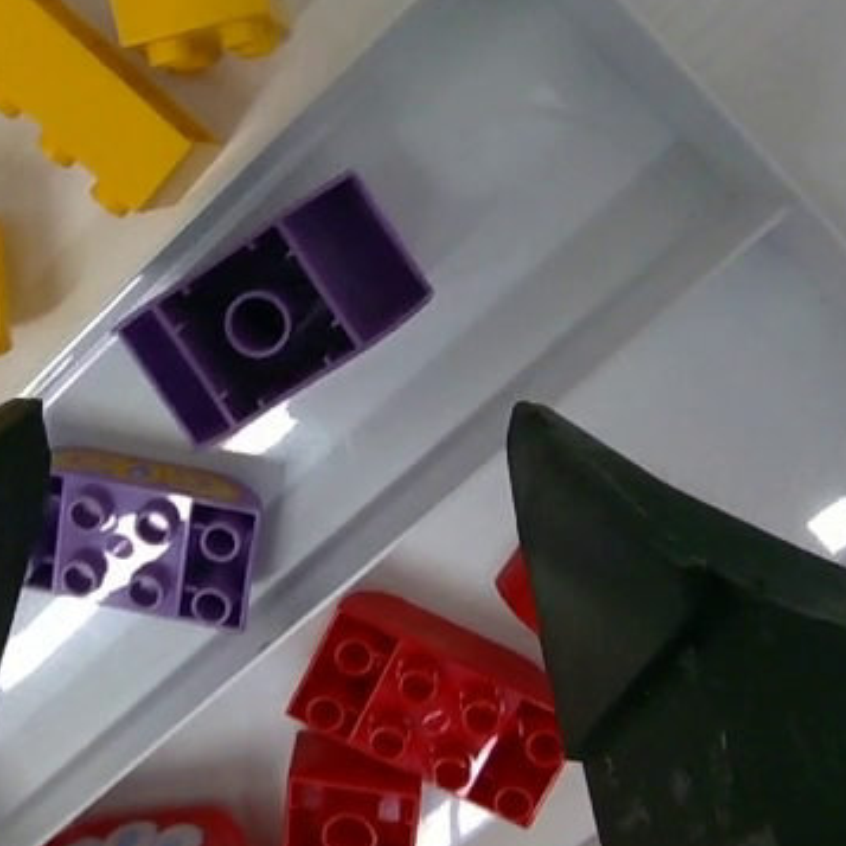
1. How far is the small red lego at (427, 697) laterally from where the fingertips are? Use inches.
right: 1.3
